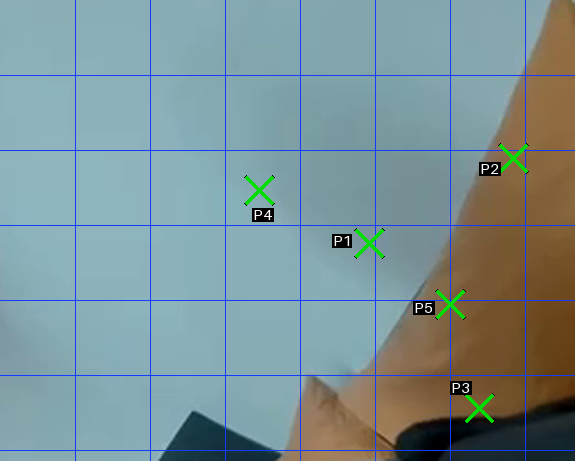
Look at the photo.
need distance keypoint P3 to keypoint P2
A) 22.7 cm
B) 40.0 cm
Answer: A
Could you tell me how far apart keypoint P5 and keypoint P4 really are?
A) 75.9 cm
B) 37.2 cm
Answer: B
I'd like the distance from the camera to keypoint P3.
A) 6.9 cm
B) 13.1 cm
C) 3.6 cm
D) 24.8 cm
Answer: D
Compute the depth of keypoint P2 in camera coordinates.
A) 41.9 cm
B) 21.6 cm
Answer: B
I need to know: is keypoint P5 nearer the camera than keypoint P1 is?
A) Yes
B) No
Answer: A
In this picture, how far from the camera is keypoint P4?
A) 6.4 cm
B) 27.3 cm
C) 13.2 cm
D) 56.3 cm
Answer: D
